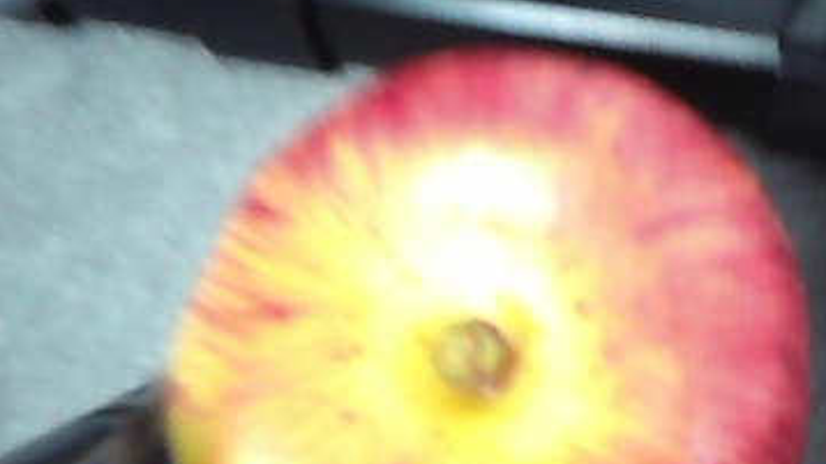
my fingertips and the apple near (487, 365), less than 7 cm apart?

Yes

